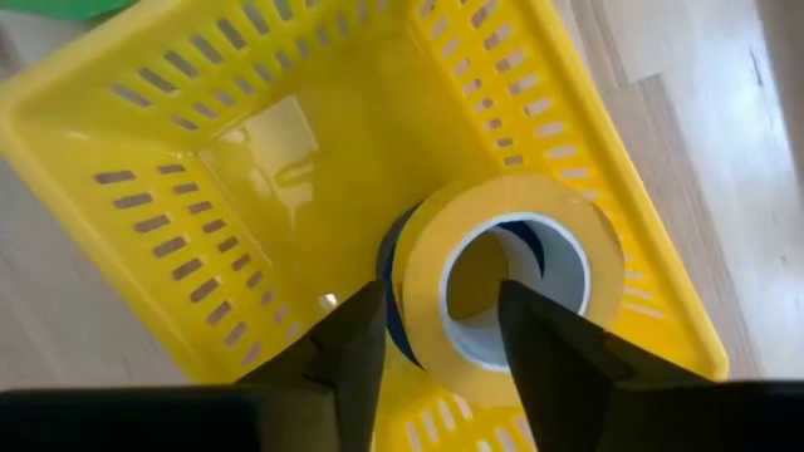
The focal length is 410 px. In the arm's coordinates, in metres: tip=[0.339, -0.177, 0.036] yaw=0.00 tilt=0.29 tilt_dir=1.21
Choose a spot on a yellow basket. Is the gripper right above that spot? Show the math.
Yellow basket: at (190, 188)
Spot straight below the gripper: (450, 295)
Gap right in the image ≈ -0.077 m
Gap up in the image ≈ 0.028 m
Image right, in the arm's axes = (cos(yaw), sin(yaw)) = (cos(0.00), sin(0.00)) = (1.000, 0.000)
Image up, in the arm's axes = (-sin(yaw), cos(yaw)) = (0.000, 1.000)
Move = gap right × image right + gap up × image up = -0.077 × (1.000, 0.000) + 0.028 × (0.000, 1.000) = (-0.077, 0.028) m
Target = tip + move = (0.339, -0.177) + (-0.077, 0.028) = (0.262, -0.149) m
Length of the move = √((-0.077)² + 0.028²) = 0.082 m
Lined up (within 0.02 m)? 0.082 ≥ 0.02, so no
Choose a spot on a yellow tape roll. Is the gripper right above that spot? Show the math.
Yellow tape roll: at (425, 291)
Spot straight below the gripper: (450, 295)
Gap right in the image ≈ -0.008 m
Gap up in the image ≈ 0.003 m
Image right, in the arm's axes = (cos(yaw), sin(yaw)) = (cos(0.00), sin(0.00)) = (1.000, 0.000)
Image up, in the arm's axes = (-sin(yaw), cos(yaw)) = (0.000, 1.000)
Move = gap right × image right + gap up × image up = -0.008 × (1.000, 0.000) + 0.003 × (0.000, 1.000) = (-0.008, 0.003) m
Target = tip + move = (0.339, -0.177) + (-0.008, 0.003) = (0.331, -0.174) m
Length of the move = √((-0.008)² + 0.003²) = 0.009 m
Lined up (within 0.02 m)? 0.009 < 0.02, so yes
